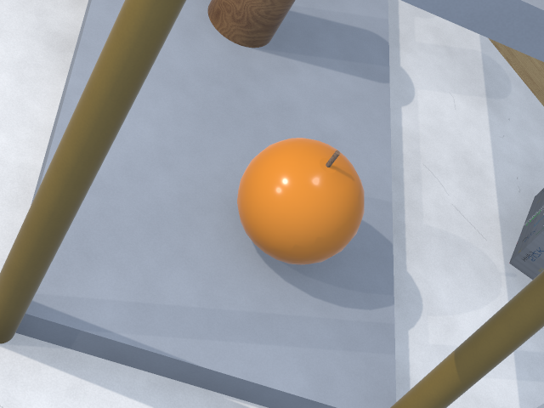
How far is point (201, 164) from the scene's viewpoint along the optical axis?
1.824 ft

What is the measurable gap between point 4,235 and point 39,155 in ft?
0.182

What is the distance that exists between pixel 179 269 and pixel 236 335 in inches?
1.66

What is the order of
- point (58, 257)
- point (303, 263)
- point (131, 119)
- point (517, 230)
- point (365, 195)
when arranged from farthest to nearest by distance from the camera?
point (517, 230), point (365, 195), point (131, 119), point (303, 263), point (58, 257)

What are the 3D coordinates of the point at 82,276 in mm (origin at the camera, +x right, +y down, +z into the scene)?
(-86, 33, 481)

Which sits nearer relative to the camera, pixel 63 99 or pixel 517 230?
pixel 63 99

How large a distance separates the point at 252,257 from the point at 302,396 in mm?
77

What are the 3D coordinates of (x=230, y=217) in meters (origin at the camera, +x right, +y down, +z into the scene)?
(-0.021, 0.007, 0.542)

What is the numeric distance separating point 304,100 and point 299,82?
14 millimetres

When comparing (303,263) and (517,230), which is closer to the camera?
(303,263)

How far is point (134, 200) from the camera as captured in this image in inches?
20.53

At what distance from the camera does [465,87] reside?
0.734 m

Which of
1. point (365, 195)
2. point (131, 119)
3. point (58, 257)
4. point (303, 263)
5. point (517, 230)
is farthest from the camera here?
point (517, 230)

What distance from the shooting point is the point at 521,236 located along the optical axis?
2.151 ft

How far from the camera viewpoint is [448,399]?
1.549 ft

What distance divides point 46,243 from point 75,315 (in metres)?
0.069

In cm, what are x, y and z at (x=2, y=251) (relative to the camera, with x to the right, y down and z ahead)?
(-12.5, 2.2, 49.1)

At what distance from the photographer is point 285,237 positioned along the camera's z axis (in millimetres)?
503

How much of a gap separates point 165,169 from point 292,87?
4.68 inches

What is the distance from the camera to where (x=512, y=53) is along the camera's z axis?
260.4 cm

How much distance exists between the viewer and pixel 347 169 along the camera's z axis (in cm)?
51.5

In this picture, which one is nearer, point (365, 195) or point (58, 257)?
point (58, 257)

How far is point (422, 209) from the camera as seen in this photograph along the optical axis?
63.7cm
